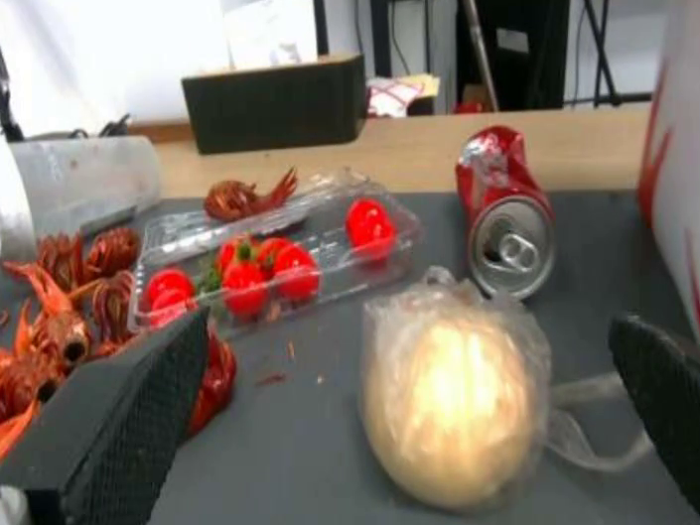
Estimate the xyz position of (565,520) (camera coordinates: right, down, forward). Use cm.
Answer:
(8.9, 8.0, 19.1)

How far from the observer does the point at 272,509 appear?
0.218 metres

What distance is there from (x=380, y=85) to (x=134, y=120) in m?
0.633

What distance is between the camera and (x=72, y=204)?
45.7cm

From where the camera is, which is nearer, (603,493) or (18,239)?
(603,493)

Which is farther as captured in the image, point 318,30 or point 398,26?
point 398,26

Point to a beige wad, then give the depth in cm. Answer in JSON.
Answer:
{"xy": [450, 405], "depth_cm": 19.1}

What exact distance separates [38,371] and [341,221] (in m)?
0.240

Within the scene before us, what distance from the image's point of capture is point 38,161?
43.7 centimetres

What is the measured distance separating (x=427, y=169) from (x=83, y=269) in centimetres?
33.8

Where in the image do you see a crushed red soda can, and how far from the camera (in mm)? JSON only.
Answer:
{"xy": [505, 211], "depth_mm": 300}

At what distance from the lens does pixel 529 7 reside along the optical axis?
6.997 feet

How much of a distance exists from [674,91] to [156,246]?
382mm

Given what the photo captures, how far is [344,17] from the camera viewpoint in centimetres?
106.2

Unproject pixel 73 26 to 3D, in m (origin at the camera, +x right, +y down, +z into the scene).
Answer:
(-0.436, -0.279, 0.790)

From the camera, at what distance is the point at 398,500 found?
0.211 m

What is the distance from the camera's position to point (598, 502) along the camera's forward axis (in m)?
0.195

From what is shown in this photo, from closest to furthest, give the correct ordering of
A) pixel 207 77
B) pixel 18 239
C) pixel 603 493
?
pixel 603 493, pixel 18 239, pixel 207 77

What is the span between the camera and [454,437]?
0.619 feet
